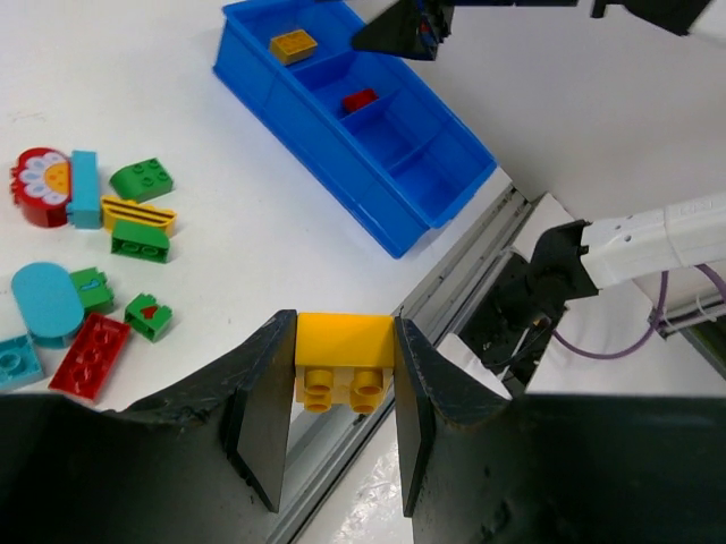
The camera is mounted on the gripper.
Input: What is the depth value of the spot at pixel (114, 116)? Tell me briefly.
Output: Maybe 460 millimetres.
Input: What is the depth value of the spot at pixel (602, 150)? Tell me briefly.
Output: Maybe 701 millimetres.
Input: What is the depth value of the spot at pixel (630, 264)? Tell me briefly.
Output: Maybe 446 millimetres.
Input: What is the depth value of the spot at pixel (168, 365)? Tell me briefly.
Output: Maybe 379 millimetres.
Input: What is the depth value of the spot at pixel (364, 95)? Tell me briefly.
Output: Maybe 628 millimetres.
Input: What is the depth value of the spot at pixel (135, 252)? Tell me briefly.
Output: Maybe 404 millimetres.
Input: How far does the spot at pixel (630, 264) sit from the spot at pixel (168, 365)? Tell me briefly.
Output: Straight line: 450 millimetres.
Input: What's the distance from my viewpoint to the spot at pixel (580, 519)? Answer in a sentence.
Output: Its depth is about 29 millimetres.
